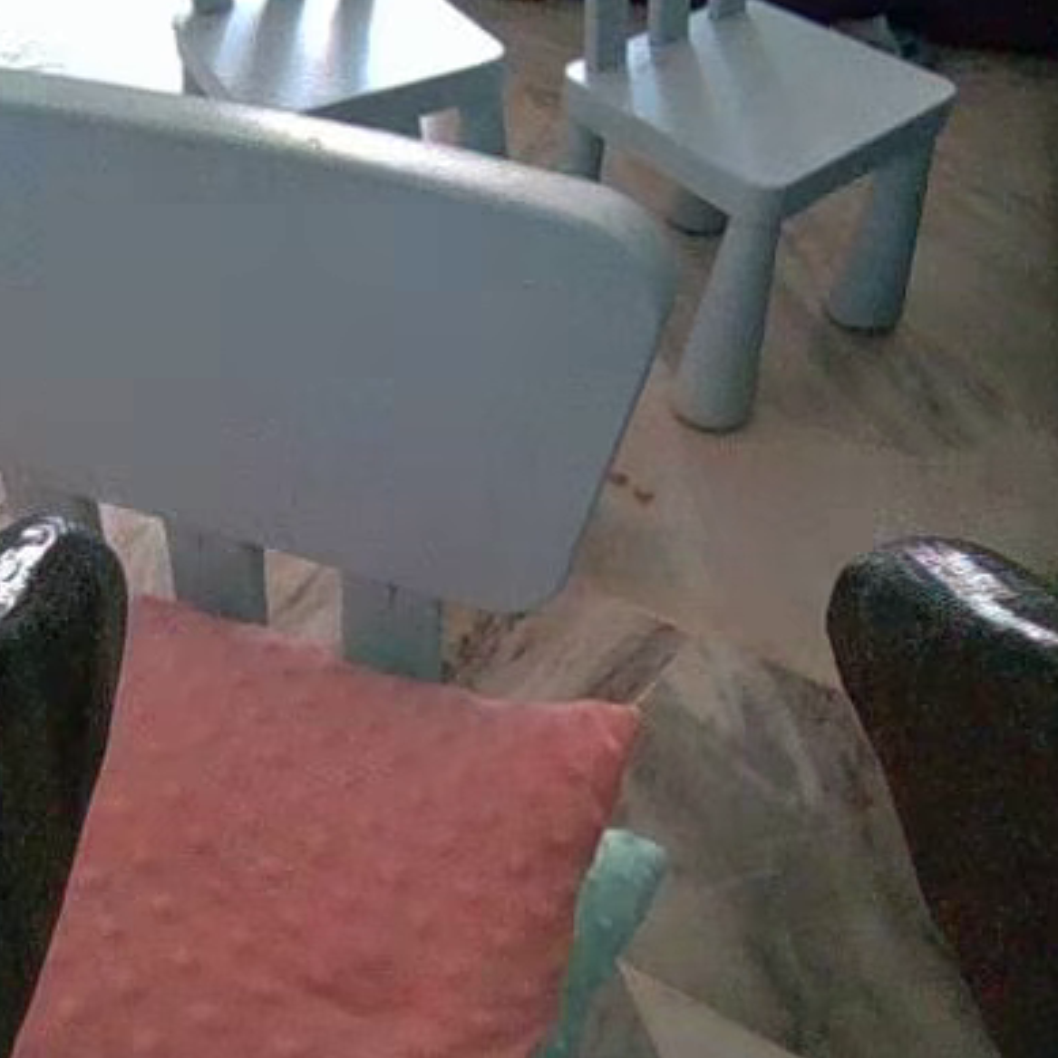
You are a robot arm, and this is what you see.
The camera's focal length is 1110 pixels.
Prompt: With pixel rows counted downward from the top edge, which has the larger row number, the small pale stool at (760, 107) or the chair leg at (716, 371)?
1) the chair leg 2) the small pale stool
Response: 1)

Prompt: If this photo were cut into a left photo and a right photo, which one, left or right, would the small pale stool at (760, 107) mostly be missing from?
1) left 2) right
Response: 1)

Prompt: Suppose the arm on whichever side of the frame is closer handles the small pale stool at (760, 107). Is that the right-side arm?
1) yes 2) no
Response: 1)

